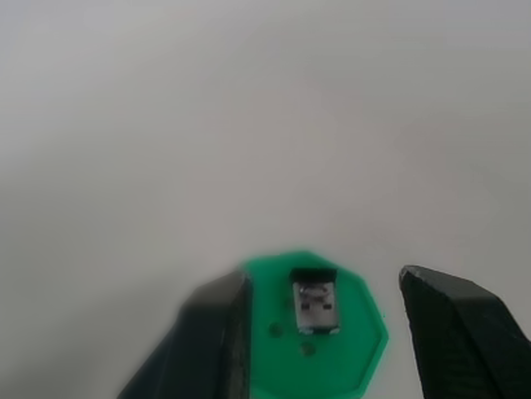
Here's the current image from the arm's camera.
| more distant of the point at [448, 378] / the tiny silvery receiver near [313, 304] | the tiny silvery receiver near [313, 304] |
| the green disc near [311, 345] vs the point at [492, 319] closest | the point at [492, 319] |
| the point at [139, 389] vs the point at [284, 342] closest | the point at [139, 389] |
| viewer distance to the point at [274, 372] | 129 mm |
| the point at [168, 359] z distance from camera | 66 mm |
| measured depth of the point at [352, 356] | 134 mm |
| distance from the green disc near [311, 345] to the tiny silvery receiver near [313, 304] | 12 mm |
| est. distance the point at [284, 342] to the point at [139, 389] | 75 mm |
